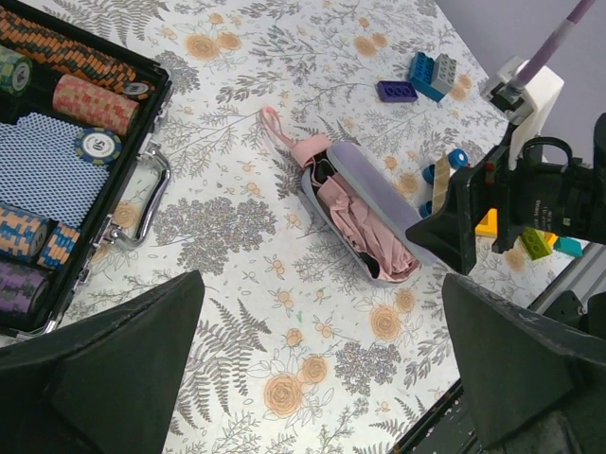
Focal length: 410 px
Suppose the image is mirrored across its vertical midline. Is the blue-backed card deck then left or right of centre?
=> Right
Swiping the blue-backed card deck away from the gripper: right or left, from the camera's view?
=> Left
